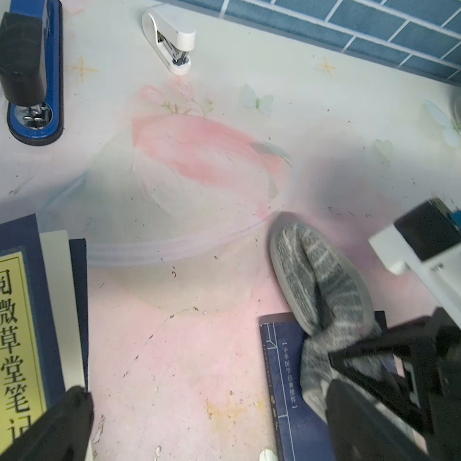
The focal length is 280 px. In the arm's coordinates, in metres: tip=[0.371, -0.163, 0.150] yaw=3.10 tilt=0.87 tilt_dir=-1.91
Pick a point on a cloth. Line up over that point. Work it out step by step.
Cloth: at (319, 283)
Going straight down, the gripper lands at: (151, 360)
Gap right in the picture ≈ 0.148 m
Gap up in the picture ≈ 0.059 m
Picture right, in the arm's axes = (cos(yaw), sin(yaw)) = (cos(3.10), sin(3.10)) = (-0.999, 0.042)
Picture up, in the arm's axes = (-sin(yaw), cos(yaw)) = (-0.042, -0.999)
Move = gap right × picture right + gap up × picture up = 0.148 × (-0.999, 0.042) + 0.059 × (-0.042, -0.999) = (-0.150, -0.053) m
Target = tip + move = (0.371, -0.163) + (-0.150, -0.053) = (0.221, -0.216) m
Distance to move = √((-0.150)² + (-0.053)²) = 0.159 m
Lined up before the move (within 0.02 m)? 0.159 ≥ 0.02, so no
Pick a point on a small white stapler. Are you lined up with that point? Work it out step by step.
Small white stapler: at (171, 38)
Going straight down, the gripper lands at: (151, 360)
Gap right in the picture ≈ -0.005 m (measured parallel to the ground, though from here the point appears right of the landing spot)
Gap up in the picture ≈ 0.278 m
Picture right, in the arm's axes = (cos(yaw), sin(yaw)) = (cos(3.10), sin(3.10)) = (-0.999, 0.042)
Picture up, in the arm's axes = (-sin(yaw), cos(yaw)) = (-0.042, -0.999)
Move = gap right × picture right + gap up × picture up = -0.005 × (-0.999, 0.042) + 0.278 × (-0.042, -0.999) = (-0.007, -0.278) m
Target = tip + move = (0.371, -0.163) + (-0.007, -0.278) = (0.364, -0.441) m
Distance to move = √((-0.007)² + (-0.278)²) = 0.278 m
Lined up (within 0.02 m)? 0.278 ≥ 0.02, so no
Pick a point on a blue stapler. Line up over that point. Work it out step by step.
Blue stapler: at (31, 64)
Going straight down, the gripper lands at: (151, 360)
Gap right in the picture ≈ -0.105 m
Gap up in the picture ≈ 0.183 m
Picture right, in the arm's axes = (cos(yaw), sin(yaw)) = (cos(3.10), sin(3.10)) = (-0.999, 0.042)
Picture up, in the arm's axes = (-sin(yaw), cos(yaw)) = (-0.042, -0.999)
Move = gap right × picture right + gap up × picture up = -0.105 × (-0.999, 0.042) + 0.183 × (-0.042, -0.999) = (0.097, -0.187) m
Target = tip + move = (0.371, -0.163) + (0.097, -0.187) = (0.468, -0.350) m
Distance to move = √(0.097² + (-0.187)²) = 0.211 m
Lined up before the move (within 0.02 m)? 0.211 ≥ 0.02, so no
